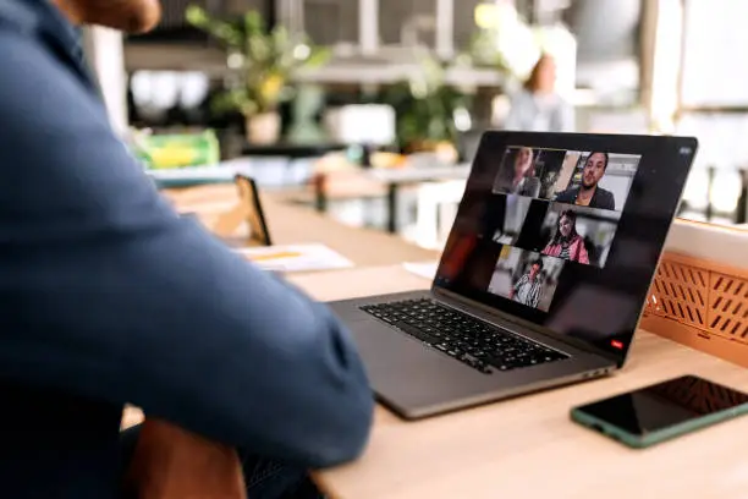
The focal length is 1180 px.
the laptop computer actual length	0.43 m.
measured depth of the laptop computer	1.28 m.
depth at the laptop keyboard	1.24 m.
